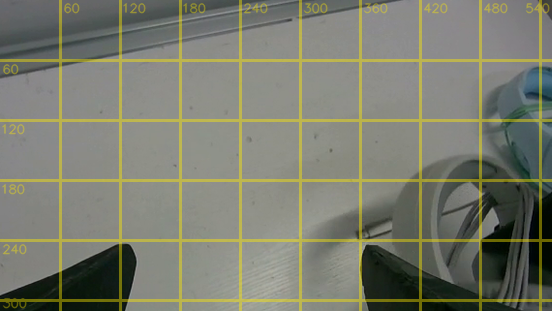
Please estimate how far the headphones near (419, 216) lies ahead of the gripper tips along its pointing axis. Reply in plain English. Still 4.3 in.
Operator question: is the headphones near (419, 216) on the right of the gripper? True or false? true
